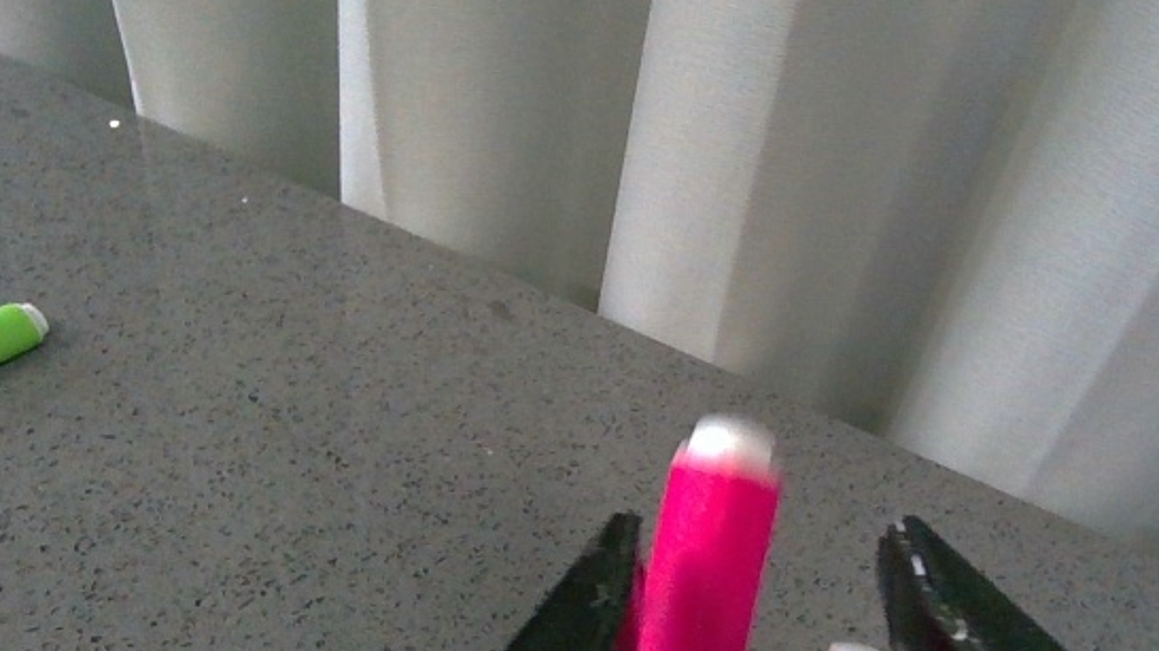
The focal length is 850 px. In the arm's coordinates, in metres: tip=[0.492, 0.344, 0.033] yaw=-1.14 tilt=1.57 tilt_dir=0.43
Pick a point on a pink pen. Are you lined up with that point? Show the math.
Pink pen: pixel (693, 645)
Where the gripper would land if lowered vertically: (734, 565)
Error right in the picture ~ -0.003 m
Error up in the picture ~ -0.004 m
Picture right, in the arm's axes = (cos(yaw), sin(yaw)) = (cos(-1.14), sin(-1.14)) = (0.418, -0.909)
Picture up, in the arm's axes = (-sin(yaw), cos(yaw)) = (0.909, 0.418)
Move = error right * picture right + error up * picture up = -0.003 * (0.418, -0.909) + (-0.004) * (0.909, 0.418) = (-0.005, 0.001) m
Goal = tip + move = (0.492, 0.344) + (-0.005, 0.001) = (0.487, 0.345) m
Distance to move = sqrt((-0.005)**2 + 0.001**2) = 0.005 m
Lined up (within 0.02 m)? 0.005 < 0.02, so yes
